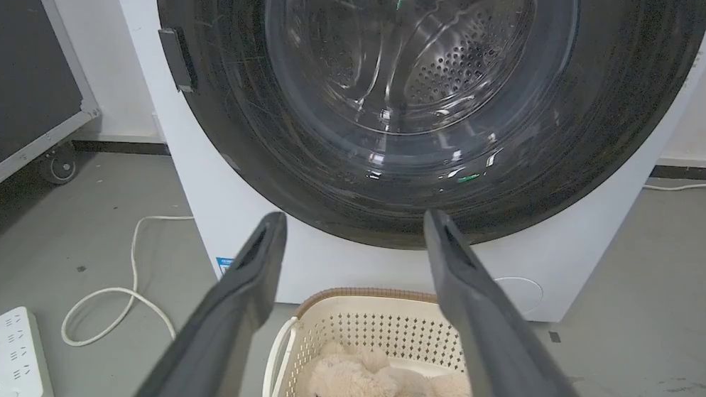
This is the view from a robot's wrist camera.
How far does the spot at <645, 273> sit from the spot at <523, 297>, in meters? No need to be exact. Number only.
0.38
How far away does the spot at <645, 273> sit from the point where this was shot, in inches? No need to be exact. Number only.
28
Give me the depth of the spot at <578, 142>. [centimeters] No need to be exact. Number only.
34
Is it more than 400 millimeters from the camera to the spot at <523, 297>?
Yes
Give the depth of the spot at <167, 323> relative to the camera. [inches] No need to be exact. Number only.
25
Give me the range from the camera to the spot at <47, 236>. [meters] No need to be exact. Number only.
0.86
